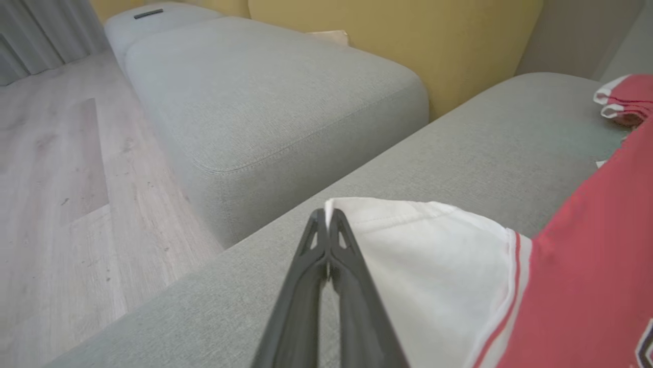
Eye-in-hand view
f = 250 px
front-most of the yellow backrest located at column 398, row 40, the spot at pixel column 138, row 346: The spot at pixel column 138, row 346
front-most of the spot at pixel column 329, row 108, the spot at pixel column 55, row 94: The spot at pixel column 329, row 108
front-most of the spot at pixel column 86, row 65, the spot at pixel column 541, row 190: The spot at pixel column 541, row 190
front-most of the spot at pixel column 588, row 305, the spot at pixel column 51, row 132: The spot at pixel column 588, row 305
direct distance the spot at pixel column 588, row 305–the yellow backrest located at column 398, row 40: 0.671 m
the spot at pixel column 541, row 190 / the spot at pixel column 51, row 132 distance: 2.048 m
